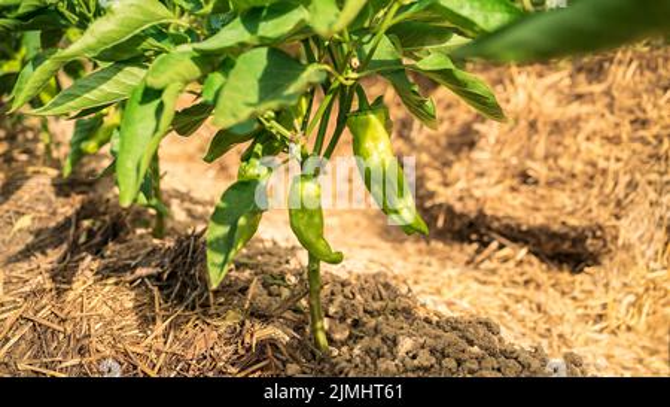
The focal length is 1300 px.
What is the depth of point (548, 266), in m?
1.65
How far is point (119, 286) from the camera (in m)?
1.27
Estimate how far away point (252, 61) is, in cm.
91.2
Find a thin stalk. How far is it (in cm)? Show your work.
Location: (316, 304)
Opposite edges: (311, 255), (320, 351)
Apparent span = sqrt((320 - 311)^2 + (351 - 255)^2) = 96 px
Real span: about 8.3 cm
Depth = focal length * real span / apparent span = 1300 * 8.3 / 96 = 112.4 cm
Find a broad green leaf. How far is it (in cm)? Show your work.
Location: (142, 134)
Opposite edges: (121, 204), (158, 90)
Apparent span = sqrt((158 - 121)^2 + (204 - 90)^2) = 120 px
Real span: about 8.6 cm
Depth = focal length * real span / apparent span = 1300 * 8.6 / 120 = 93.2 cm
